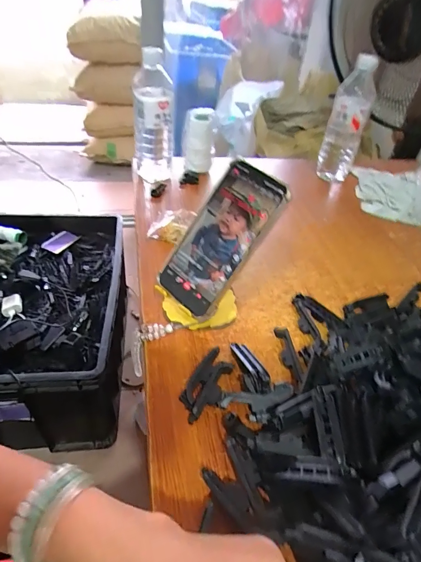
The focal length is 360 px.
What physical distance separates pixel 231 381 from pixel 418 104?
2.833 feet

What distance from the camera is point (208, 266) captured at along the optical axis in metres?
0.391

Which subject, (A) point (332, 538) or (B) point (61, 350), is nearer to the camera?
(A) point (332, 538)

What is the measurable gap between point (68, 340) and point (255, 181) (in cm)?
57.2

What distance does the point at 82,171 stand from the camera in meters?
2.089

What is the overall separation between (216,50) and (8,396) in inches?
88.78

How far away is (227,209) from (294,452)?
0.784 ft

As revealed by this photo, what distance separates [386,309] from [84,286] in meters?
0.736

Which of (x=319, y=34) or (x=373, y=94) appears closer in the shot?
(x=373, y=94)

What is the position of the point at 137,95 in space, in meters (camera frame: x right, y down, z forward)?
(-0.126, -0.320, 0.617)

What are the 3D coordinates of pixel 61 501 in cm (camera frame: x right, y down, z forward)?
(-9.4, 13.9, 22.6)

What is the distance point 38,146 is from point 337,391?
245.2 centimetres

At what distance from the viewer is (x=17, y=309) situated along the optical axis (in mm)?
848

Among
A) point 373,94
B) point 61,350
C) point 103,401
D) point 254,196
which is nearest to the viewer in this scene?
point 254,196

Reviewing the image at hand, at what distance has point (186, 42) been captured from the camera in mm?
2129

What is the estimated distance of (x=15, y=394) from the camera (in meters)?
0.694

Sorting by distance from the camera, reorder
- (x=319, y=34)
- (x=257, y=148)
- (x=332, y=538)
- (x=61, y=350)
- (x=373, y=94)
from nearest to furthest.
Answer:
(x=332, y=538) < (x=373, y=94) < (x=61, y=350) < (x=257, y=148) < (x=319, y=34)

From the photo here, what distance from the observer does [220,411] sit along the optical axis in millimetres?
342

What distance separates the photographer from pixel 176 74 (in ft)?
5.480

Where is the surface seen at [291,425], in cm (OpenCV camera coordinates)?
(7.0, 12.6, 31.2)

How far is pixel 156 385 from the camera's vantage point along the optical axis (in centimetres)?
35.6

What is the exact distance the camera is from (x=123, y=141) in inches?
86.46
